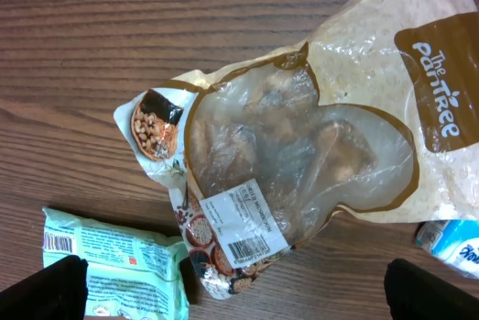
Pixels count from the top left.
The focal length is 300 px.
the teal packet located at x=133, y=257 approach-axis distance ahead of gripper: 9 centimetres
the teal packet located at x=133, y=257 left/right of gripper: Left
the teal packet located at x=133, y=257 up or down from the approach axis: Down
